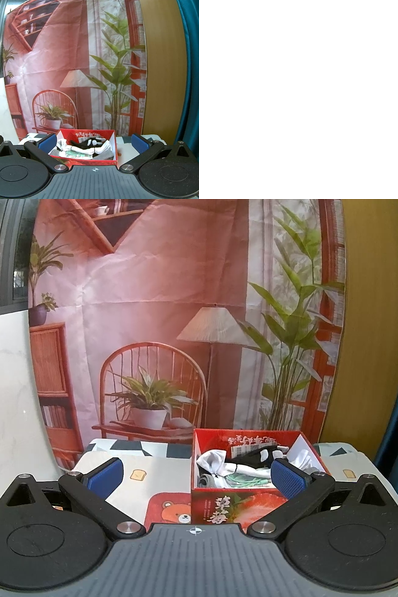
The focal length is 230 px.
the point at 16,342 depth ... 81.7 cm
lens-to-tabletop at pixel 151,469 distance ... 63.1 cm
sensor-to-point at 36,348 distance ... 75.7 cm
